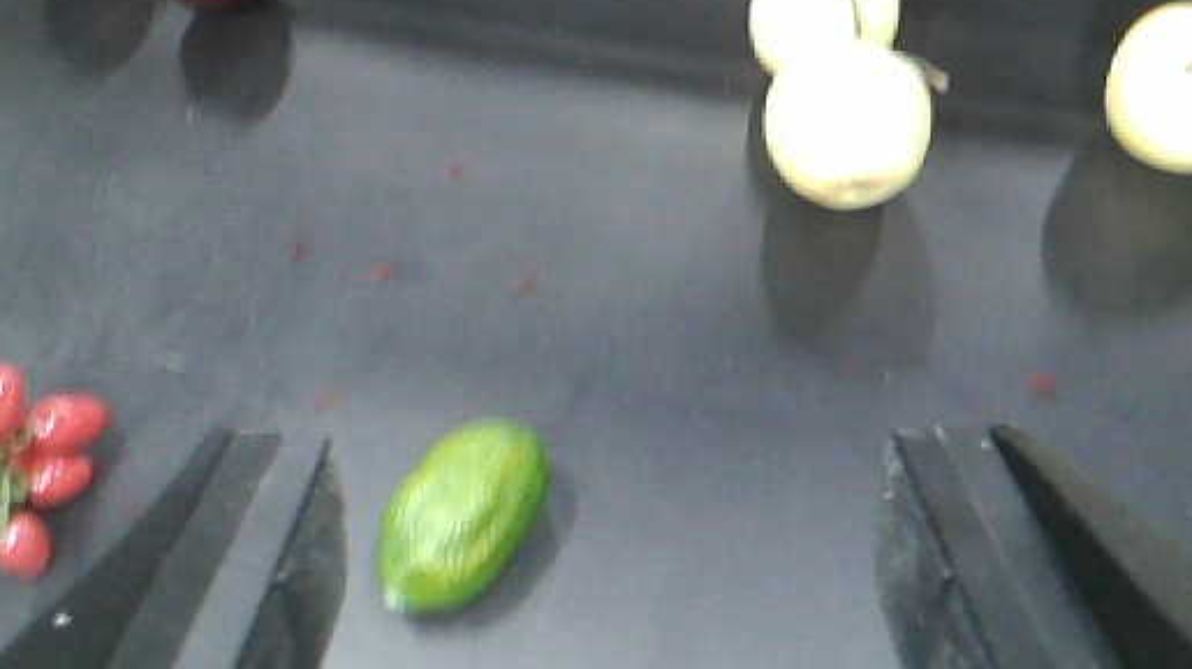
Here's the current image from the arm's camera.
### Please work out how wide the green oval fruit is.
5.1 cm

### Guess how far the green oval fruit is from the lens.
44.1 cm

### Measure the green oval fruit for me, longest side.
8.3 cm

